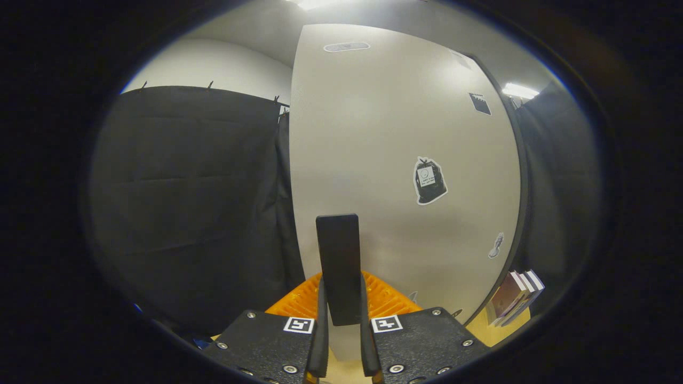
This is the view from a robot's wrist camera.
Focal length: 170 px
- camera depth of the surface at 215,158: 79.3 centimeters.
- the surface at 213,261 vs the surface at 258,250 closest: The surface at 213,261.
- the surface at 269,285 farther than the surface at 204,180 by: 25.9 centimeters.
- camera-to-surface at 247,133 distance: 99.2 centimeters.
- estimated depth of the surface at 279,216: 112.0 centimeters.
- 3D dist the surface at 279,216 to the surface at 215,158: 61.5 centimeters.
